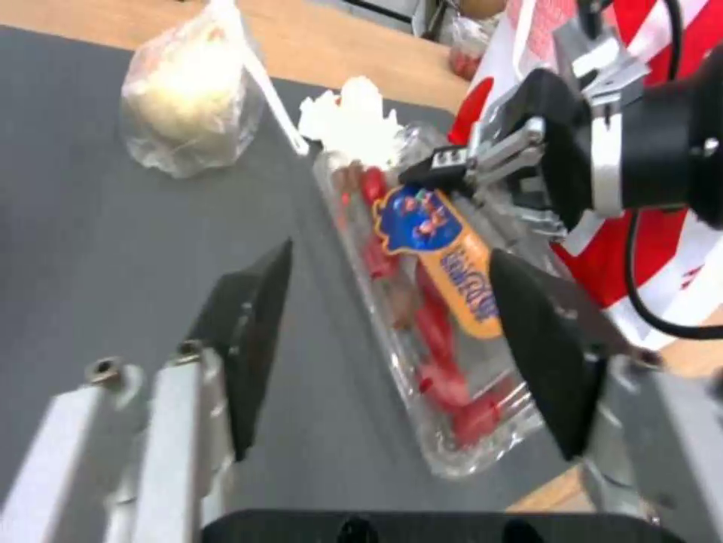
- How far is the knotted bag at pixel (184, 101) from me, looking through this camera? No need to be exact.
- About 25 cm
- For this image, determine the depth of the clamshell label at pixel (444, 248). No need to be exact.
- About 22 cm
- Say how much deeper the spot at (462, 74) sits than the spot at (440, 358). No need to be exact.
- About 52 cm
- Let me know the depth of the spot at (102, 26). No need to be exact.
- About 38 cm
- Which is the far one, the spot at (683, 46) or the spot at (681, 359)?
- The spot at (681, 359)
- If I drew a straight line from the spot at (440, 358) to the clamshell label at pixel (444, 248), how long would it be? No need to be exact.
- About 5 cm
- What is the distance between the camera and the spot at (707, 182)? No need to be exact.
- About 16 cm
